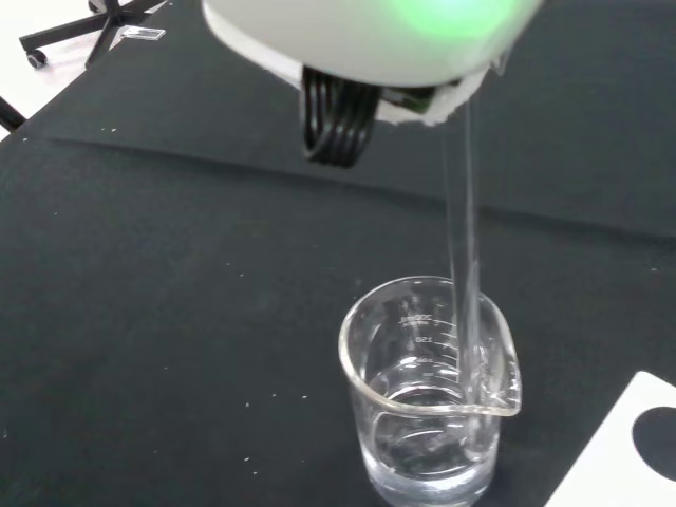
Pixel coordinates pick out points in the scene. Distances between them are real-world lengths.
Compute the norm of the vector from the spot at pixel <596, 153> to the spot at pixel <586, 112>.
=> Straight line: 2.0 inches.
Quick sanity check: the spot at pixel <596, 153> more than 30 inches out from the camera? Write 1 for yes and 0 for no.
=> 0
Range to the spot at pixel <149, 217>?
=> It's 18.6 inches away.
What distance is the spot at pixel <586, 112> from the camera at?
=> It's roughly 19.7 inches from the lens.
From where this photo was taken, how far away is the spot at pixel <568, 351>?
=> Close to 13.9 inches.
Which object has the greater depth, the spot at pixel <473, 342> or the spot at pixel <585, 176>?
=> My answer is the spot at pixel <585, 176>.
